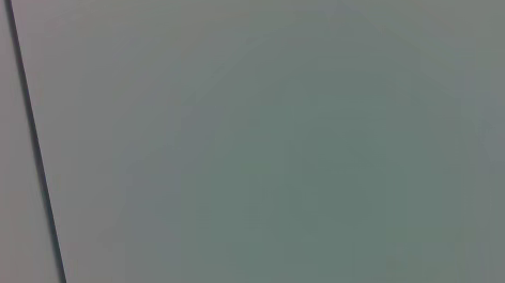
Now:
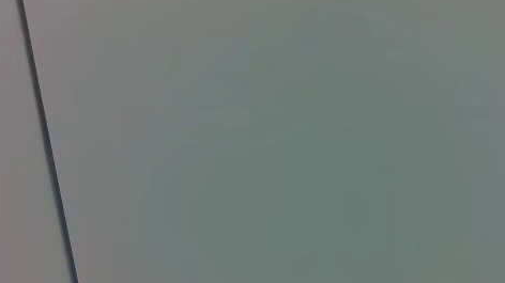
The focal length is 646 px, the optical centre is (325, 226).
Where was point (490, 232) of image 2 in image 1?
[496, 223]
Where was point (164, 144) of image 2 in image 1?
[165, 136]
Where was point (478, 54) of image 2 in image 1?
[483, 43]
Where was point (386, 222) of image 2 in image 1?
[390, 214]
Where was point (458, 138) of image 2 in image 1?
[463, 128]
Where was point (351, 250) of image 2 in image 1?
[355, 242]
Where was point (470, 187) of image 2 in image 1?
[475, 177]
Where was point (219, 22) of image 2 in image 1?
[220, 12]
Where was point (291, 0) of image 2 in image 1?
out of view
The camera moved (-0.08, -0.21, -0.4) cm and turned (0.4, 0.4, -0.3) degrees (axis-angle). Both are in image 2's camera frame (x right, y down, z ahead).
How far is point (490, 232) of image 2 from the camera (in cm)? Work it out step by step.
Match in image 1: (496, 223)
Lens distortion: small
Corrected for the turn = (496, 223) rotated by (-0.4, -0.4, 0.3) degrees = (491, 228)
Disparity in y = 228 − 232 = -4 px, too small to triangulate
Depth by eye ≈ 35.1 cm
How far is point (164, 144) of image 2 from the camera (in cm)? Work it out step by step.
Match in image 1: (165, 136)
Lens distortion: small
Corrected for the turn = (165, 136) rotated by (-0.4, -0.4, 0.3) degrees = (161, 140)
Disparity in y = 140 − 144 = -4 px, too small to triangulate
Depth by eye ≈ 33.9 cm
